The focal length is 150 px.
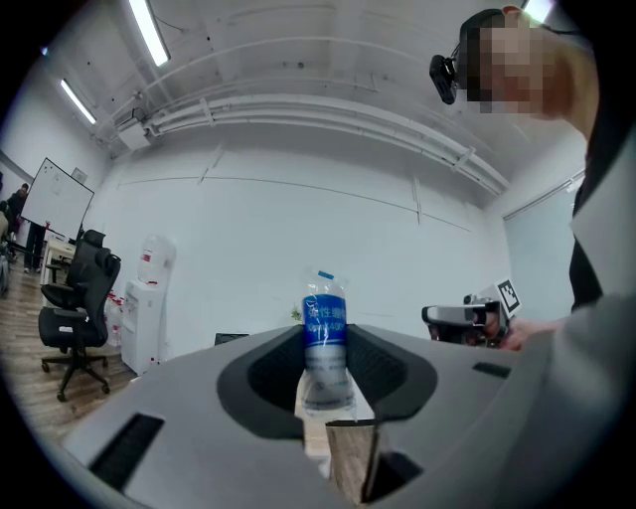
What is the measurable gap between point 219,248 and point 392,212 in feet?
5.597

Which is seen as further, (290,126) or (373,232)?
(290,126)

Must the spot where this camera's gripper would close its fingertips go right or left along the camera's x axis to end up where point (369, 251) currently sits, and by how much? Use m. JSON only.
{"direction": "right", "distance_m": 0.428}

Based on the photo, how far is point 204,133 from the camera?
1.643m

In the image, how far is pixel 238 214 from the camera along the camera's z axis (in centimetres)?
131.1

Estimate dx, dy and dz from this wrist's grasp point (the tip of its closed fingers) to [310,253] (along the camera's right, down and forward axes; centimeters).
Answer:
(-8.8, -5.6, 114.7)

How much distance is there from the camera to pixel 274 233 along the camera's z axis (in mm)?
1283

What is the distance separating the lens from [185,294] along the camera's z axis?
1.090 meters

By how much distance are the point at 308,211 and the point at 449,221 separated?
1.673 m

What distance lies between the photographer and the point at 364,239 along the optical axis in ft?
4.329

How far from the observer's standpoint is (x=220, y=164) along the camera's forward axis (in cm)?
146.9

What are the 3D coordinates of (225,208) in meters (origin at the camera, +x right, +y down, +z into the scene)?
(-0.947, -0.451, 1.321)

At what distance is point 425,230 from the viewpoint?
1.396 metres

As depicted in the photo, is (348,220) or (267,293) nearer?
(267,293)

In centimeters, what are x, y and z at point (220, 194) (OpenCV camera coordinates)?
(-105.8, -62.6, 136.0)

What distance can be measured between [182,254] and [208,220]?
1.432ft

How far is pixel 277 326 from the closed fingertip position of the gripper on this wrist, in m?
1.162

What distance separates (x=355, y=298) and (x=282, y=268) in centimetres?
64.4

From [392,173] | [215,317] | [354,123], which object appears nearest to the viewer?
[215,317]

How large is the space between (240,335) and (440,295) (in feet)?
5.689

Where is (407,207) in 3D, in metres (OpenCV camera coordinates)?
(0.948, -0.498, 1.449)

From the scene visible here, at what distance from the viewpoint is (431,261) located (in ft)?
4.302

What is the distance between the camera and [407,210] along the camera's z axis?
1.440m

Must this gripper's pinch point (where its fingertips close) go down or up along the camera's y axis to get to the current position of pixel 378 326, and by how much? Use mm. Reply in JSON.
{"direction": "down", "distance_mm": 560}

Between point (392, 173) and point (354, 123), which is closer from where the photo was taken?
point (354, 123)

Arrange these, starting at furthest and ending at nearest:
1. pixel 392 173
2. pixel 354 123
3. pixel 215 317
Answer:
pixel 392 173 > pixel 354 123 > pixel 215 317

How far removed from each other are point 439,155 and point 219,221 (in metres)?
2.422
